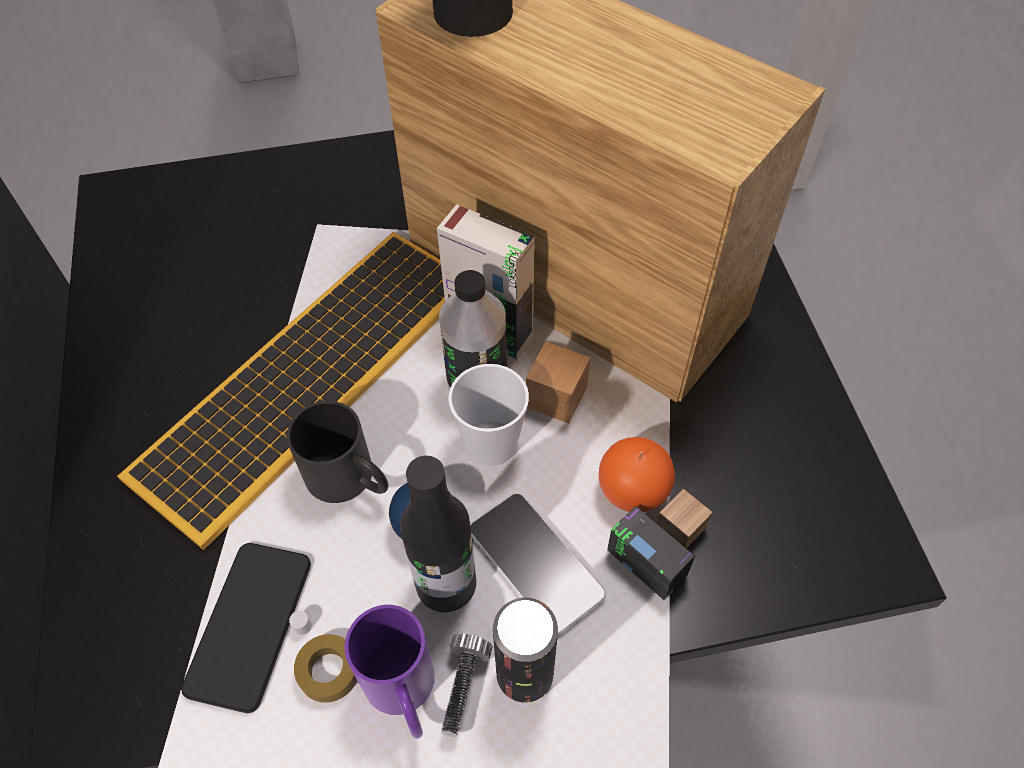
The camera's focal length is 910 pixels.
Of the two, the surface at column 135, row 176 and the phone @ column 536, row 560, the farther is the surface at column 135, row 176.
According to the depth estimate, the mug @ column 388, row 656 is 0.853 m from the camera.
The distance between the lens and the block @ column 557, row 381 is 0.958 m.
